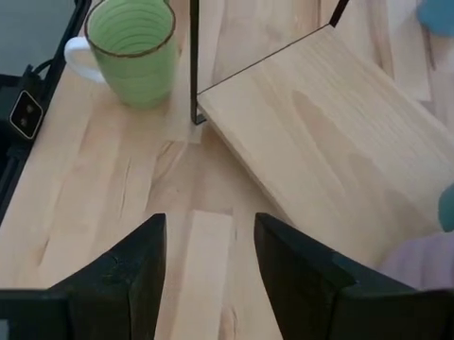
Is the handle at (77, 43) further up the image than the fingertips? Yes.
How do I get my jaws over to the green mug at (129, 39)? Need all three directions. I'd say 2.9 inches to the left, 2.9 inches up and 10.6 inches forward.
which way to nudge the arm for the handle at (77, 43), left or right Should be left.
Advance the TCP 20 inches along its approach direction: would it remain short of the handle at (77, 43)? no
